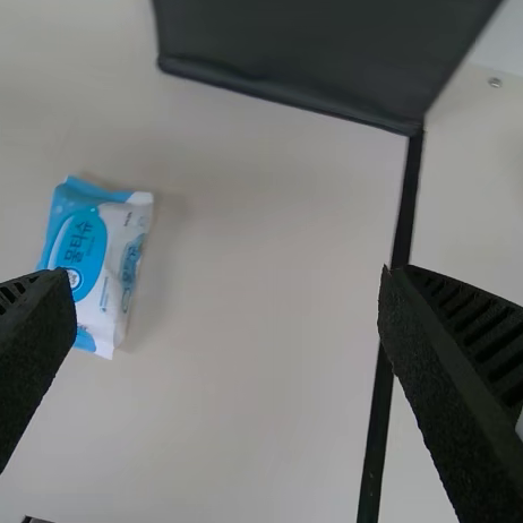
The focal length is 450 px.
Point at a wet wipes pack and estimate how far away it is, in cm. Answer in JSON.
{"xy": [97, 228], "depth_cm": 36.5}
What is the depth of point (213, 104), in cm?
48.0
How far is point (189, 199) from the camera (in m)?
0.441
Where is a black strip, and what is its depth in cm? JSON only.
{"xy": [369, 495], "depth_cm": 36.9}
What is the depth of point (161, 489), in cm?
35.6
